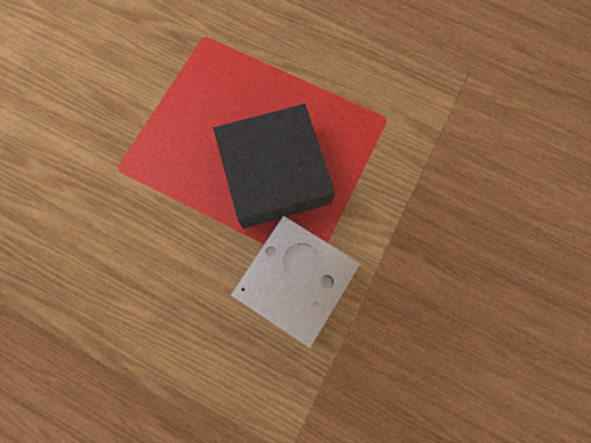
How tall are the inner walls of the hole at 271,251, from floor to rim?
0.8 centimetres
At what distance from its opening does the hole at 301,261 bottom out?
0.7 centimetres
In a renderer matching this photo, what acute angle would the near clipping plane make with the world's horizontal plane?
13 deg
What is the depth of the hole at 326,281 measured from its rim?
2.1 centimetres
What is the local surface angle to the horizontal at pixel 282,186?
0 deg
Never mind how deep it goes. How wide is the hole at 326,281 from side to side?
1.8 centimetres
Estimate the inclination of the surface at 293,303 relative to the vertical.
90 deg
